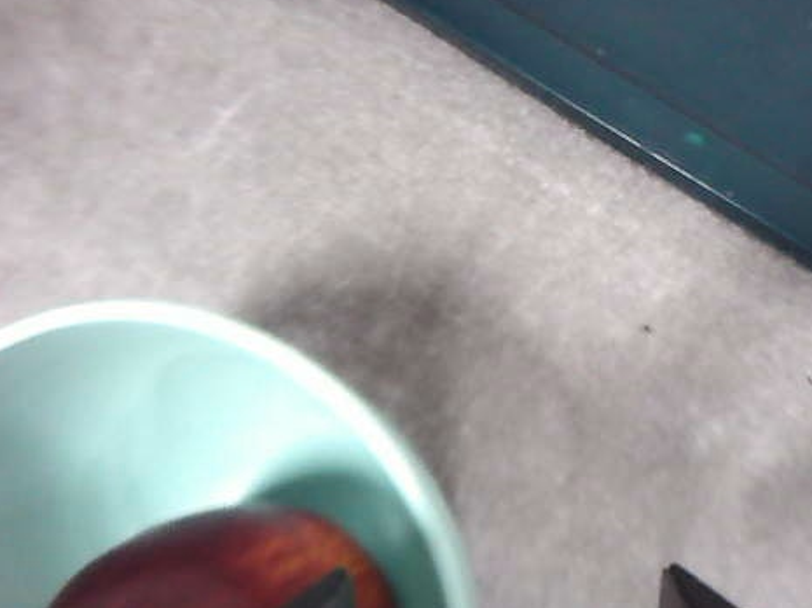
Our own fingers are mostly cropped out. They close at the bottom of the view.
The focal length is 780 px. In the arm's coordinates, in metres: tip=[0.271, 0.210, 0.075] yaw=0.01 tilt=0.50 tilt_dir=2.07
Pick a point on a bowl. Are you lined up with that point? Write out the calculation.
Bowl: at (95, 423)
Spot straight below the gripper: (559, 557)
Error right in the picture ~ -0.092 m
Error up in the picture ~ 0.027 m
Picture right, in the arm's axes = (cos(yaw), sin(yaw)) = (cos(0.01), sin(0.01)) = (1.000, 0.010)
Picture up, in the arm's axes = (-sin(yaw), cos(yaw)) = (-0.010, 1.000)
Move = error right * picture right + error up * picture up = -0.092 * (1.000, 0.010) + 0.027 * (-0.010, 1.000) = (-0.092, 0.026) m
Target = tip + move = (0.271, 0.210) + (-0.092, 0.026) = (0.179, 0.236) m
Distance to move = sqrt((-0.092)**2 + 0.026**2) = 0.096 m
Lined up (within 0.02 m)? 0.096 >= 0.02, so no
